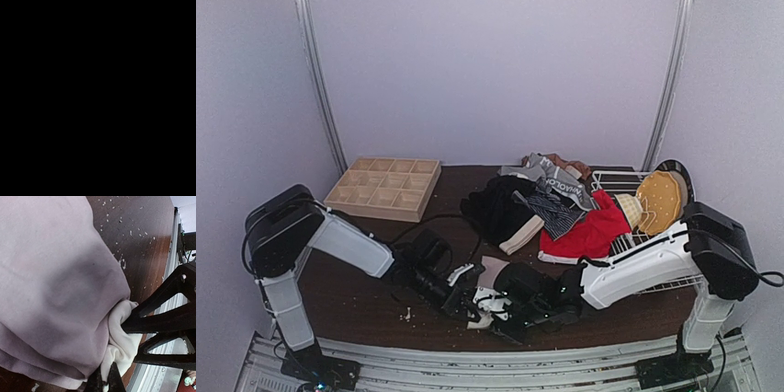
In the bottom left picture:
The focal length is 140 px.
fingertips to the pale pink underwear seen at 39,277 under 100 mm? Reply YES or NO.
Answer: YES.
